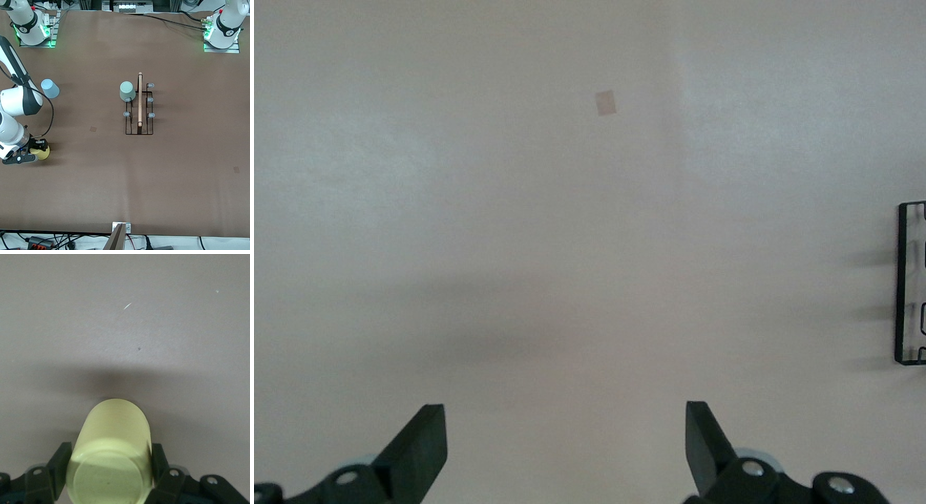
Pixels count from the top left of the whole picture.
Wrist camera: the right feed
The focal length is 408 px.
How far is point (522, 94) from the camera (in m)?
0.536
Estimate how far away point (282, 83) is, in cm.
54.3
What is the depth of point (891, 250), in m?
0.548
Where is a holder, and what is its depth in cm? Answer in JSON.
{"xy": [910, 284], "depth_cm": 55.4}
